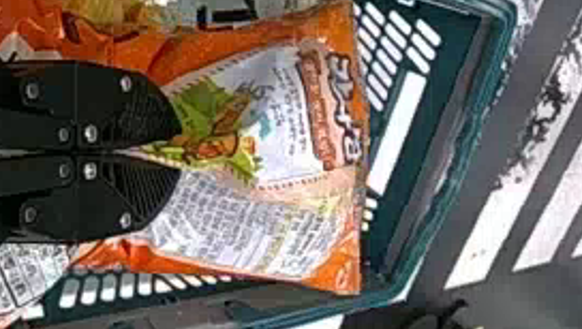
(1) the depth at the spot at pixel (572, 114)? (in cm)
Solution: Its depth is about 236.8 centimetres.
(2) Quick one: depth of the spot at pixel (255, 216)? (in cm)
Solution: Somewhere near 24.8 centimetres.
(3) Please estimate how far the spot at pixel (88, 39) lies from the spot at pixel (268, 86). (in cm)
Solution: About 8.6 centimetres apart.
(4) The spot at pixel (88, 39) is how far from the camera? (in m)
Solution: It's about 0.220 metres away.
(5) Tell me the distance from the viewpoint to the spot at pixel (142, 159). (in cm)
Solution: Looks like 20.6 centimetres.
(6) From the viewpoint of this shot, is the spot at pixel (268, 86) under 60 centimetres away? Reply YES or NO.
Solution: YES
